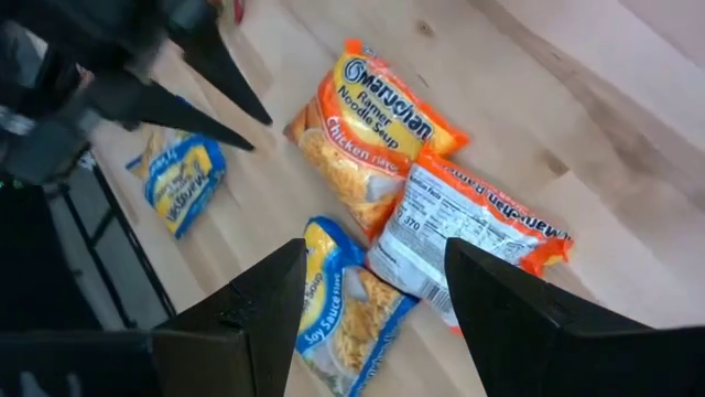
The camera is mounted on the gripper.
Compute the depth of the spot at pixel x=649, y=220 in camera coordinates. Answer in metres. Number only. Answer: 0.228
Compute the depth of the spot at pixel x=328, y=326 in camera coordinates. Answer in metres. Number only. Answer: 0.321
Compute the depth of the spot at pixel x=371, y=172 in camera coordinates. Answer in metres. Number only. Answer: 0.287
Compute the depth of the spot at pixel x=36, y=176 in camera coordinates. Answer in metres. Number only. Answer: 0.168
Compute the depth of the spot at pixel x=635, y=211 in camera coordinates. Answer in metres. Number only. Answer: 0.231
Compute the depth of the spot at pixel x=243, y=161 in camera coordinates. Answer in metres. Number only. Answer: 0.394
